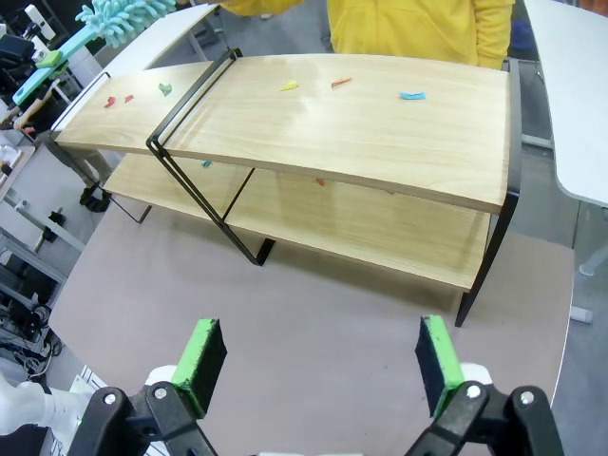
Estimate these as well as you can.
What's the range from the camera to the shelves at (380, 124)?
approx. 0.321 m
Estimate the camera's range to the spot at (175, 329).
approx. 0.741 m
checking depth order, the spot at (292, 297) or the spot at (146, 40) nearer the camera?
the spot at (292, 297)
